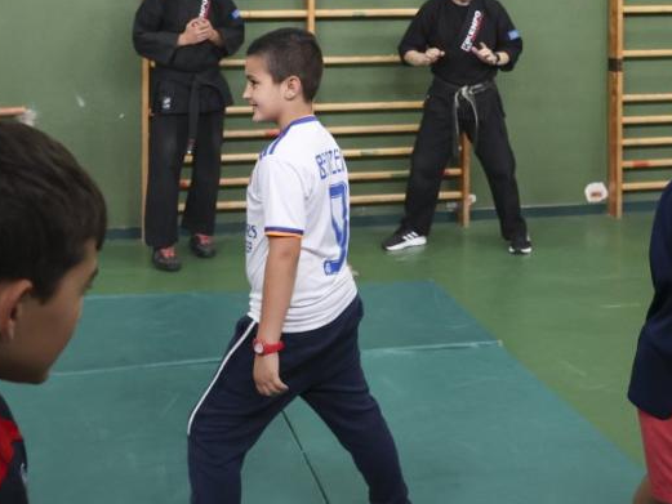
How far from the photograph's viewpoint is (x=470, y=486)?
388 centimetres

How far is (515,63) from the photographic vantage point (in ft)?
25.8

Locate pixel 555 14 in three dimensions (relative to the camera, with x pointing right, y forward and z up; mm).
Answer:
(1510, 8253, 1640)

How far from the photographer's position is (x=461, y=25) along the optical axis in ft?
24.4

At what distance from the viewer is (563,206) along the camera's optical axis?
8479mm

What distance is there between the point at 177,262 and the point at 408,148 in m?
1.91

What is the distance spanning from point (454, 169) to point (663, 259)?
566 cm

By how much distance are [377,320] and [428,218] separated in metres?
1.90

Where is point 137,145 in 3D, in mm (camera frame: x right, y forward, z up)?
(-1263, 8014, 694)

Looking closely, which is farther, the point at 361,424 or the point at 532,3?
the point at 532,3

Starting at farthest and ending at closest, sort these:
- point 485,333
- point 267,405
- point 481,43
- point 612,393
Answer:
point 481,43 > point 485,333 > point 612,393 > point 267,405

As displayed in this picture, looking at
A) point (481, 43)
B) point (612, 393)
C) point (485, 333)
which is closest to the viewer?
point (612, 393)

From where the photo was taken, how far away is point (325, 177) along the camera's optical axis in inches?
121

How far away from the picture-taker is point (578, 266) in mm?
6924

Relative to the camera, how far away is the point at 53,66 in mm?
7881

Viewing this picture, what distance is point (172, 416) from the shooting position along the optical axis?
4599 millimetres

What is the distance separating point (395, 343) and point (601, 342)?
3.02 feet

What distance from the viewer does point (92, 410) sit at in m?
4.68

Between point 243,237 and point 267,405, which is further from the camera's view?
point 243,237

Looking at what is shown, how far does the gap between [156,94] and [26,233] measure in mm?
6001

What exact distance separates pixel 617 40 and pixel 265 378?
5857 mm

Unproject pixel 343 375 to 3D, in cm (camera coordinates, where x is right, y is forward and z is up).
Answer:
(2, 325, -32)

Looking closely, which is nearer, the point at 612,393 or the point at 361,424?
the point at 361,424
